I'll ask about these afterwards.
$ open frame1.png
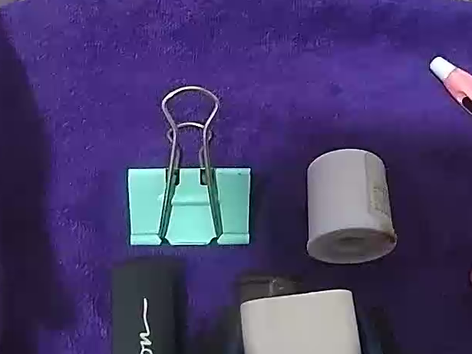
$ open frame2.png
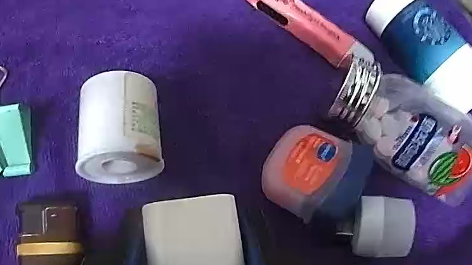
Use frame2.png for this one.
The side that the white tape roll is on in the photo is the left.
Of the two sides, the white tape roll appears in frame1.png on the right.
